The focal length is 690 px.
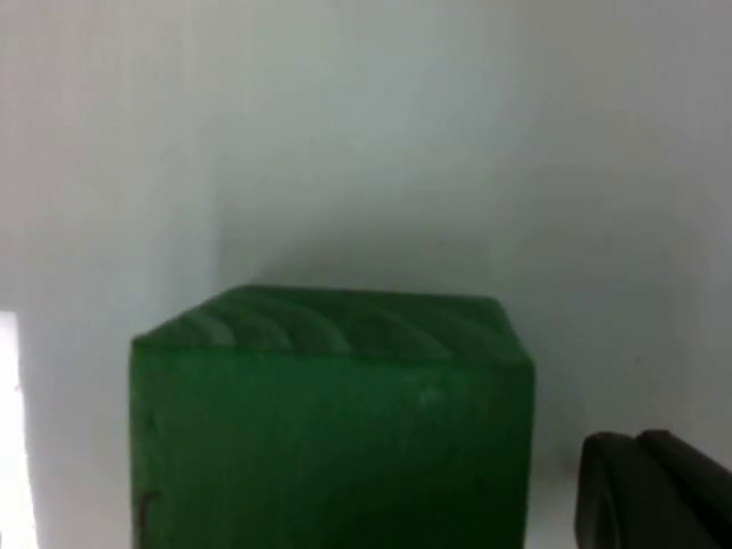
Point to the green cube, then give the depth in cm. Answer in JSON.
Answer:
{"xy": [332, 418], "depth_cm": 8.4}

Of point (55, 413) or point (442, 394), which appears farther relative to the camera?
point (55, 413)

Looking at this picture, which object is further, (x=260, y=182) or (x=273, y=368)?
(x=260, y=182)

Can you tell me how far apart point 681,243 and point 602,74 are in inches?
1.29

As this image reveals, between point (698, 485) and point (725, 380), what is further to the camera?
point (725, 380)

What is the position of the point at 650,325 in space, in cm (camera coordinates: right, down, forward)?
(5.2, 0.6, 12.7)

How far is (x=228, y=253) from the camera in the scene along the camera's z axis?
13.4cm

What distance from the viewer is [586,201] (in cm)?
12.5

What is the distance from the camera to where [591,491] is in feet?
0.37

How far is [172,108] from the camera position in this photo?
13.1 centimetres

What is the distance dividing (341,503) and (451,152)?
6.9 centimetres

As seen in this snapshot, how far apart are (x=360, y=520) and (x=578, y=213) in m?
0.07

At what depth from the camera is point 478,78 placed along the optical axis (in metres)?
0.12

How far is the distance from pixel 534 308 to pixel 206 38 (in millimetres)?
78

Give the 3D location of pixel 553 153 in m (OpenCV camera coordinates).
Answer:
(0.034, -0.025, 0.125)

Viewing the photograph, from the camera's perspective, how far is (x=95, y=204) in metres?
0.14

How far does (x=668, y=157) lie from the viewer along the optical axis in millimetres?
123

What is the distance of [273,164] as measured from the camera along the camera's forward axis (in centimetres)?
13.1
